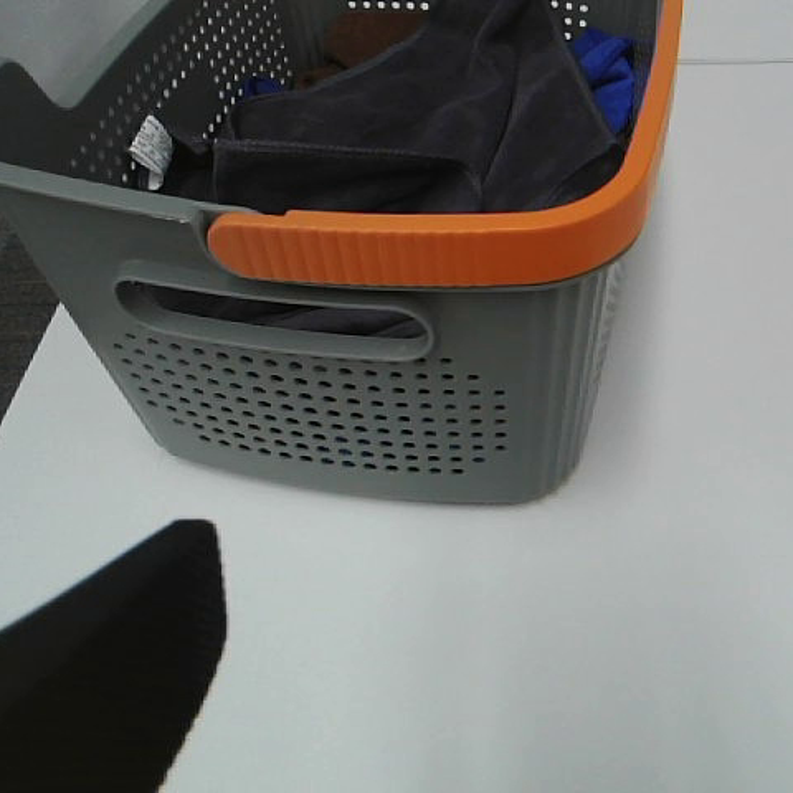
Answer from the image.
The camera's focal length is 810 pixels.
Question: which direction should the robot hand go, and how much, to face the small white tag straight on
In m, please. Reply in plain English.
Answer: 0.178 m left and 0.028 m up to line up with the small white tag.

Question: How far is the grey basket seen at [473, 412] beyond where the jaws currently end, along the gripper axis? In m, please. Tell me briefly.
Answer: 0.210 m along the approach axis.

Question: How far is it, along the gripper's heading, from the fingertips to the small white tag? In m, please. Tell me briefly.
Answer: I'd say 0.322 m.

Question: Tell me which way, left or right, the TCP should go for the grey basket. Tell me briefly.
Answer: Left!

